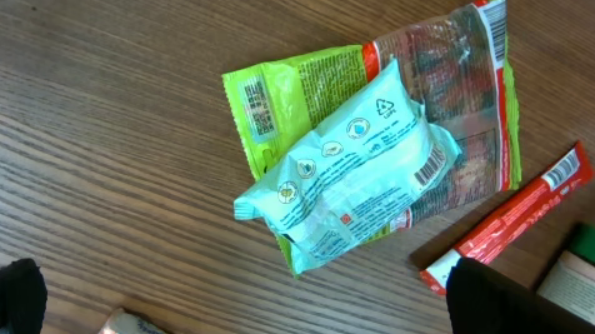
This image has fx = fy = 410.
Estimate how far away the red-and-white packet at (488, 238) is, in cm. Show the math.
Actual span ≈ 15.1 cm
Endpoints: (430, 287), (587, 158)
Span in pixels = √((587 - 430)² + (287 - 158)²) = 203 px
Distance = focal length · actual span / span in pixels = 410 · 15.1 / 203 = 30.5 cm
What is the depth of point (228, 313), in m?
0.28
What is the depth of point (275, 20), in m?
0.23
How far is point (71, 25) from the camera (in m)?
0.22
